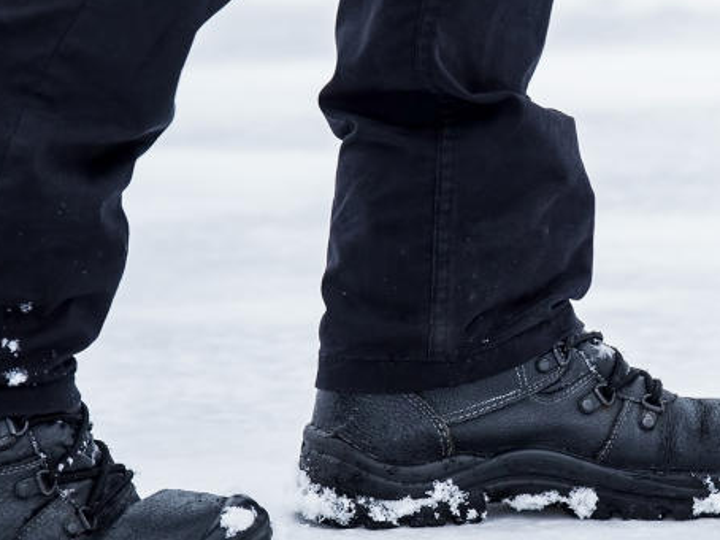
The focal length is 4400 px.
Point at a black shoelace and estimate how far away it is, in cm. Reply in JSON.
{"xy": [73, 467], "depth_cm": 232.7}
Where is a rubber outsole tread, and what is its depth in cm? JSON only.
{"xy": [585, 499], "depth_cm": 257.8}
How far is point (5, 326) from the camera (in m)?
2.272
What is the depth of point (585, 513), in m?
2.581
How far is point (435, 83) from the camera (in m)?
2.502
